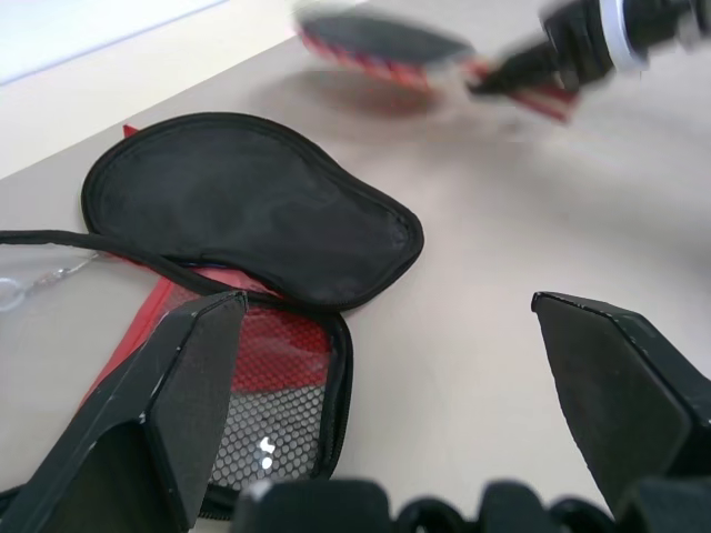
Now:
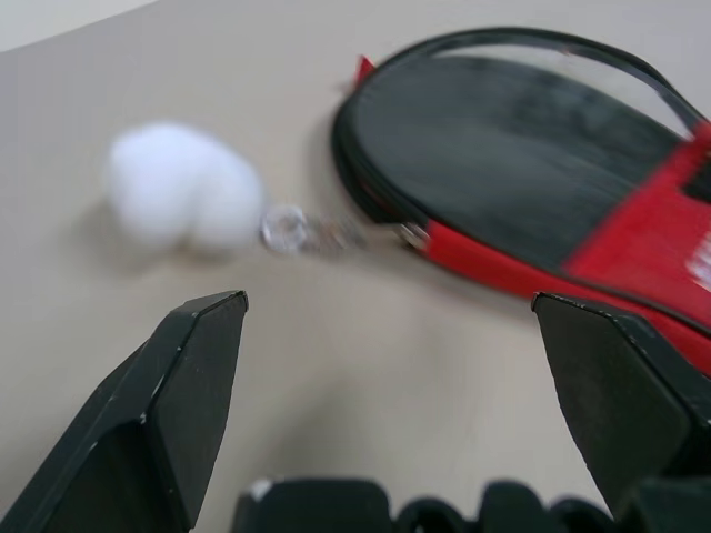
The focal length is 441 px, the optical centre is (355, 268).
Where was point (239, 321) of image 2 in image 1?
on the gripper
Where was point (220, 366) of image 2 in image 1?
on the gripper
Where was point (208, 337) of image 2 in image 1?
on the gripper
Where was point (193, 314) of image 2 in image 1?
on the gripper
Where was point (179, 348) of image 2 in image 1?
on the gripper
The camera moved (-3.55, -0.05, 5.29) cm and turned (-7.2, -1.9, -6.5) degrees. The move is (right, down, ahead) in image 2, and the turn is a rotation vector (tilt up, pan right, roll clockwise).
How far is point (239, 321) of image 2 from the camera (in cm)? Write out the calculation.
Match in image 1: it moves with the camera, so can't triangulate
Depth by eye ≈ 9.8 cm
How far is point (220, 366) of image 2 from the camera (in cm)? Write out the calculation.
Match in image 1: it moves with the camera, so can't triangulate
Depth by eye ≈ 8.4 cm
